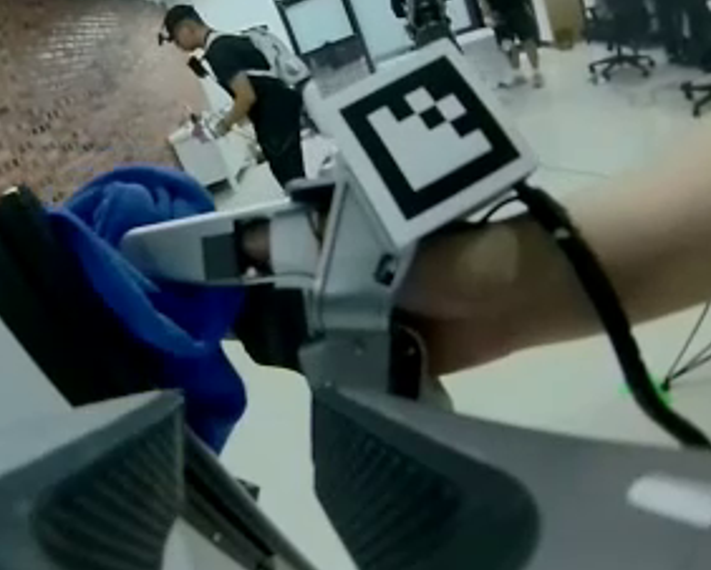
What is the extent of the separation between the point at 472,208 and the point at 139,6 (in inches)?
177.66

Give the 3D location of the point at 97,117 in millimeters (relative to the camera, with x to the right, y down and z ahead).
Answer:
(-1774, -1164, 2066)

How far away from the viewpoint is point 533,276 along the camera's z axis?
16.3 cm

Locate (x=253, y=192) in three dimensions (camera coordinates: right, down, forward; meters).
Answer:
(-0.908, -0.836, 3.317)

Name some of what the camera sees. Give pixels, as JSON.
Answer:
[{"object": "cloth", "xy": [162, 321]}]

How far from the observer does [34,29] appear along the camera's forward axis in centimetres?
144.4

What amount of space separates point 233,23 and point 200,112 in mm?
1204

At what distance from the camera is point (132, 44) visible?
2618 millimetres

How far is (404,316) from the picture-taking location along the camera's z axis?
0.17 meters

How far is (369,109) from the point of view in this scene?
0.409ft

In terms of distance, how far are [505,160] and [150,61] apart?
4.05m

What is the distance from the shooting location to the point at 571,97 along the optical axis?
310.6 centimetres

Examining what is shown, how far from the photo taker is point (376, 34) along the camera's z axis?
4.43 metres

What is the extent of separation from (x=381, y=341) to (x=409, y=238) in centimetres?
4.5

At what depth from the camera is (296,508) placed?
1.07 meters

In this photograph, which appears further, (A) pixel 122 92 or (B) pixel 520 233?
(A) pixel 122 92

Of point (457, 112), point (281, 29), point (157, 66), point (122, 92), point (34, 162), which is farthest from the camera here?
point (281, 29)

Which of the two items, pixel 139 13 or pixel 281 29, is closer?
pixel 139 13
